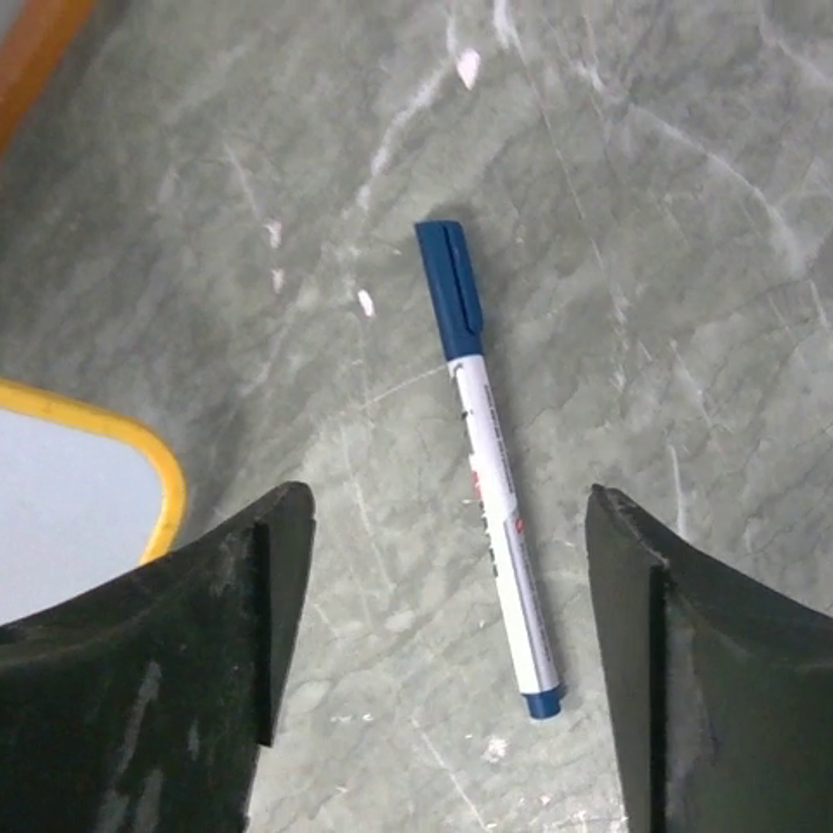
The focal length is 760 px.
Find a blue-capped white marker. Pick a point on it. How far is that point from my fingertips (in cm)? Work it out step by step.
Where the fingertips would meet: pixel (451, 508), depth ~ 14.9 cm
Blue-capped white marker: pixel (490, 469), depth ~ 21.1 cm
Forward = object depth - fingertip depth = 21.1 - 14.9 = 6.2 cm
Right of the fingertips ~ 0.8 cm
Down from the fingertips ~ -0.3 cm
Straight-line distance = sqrt(forward**2 + right**2 + down**2) = sqrt(6.2**2 + 0.8**2 + (-0.3)**2) = 6.3 cm
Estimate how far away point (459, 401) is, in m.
0.21
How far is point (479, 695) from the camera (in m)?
0.21
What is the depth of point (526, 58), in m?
0.21
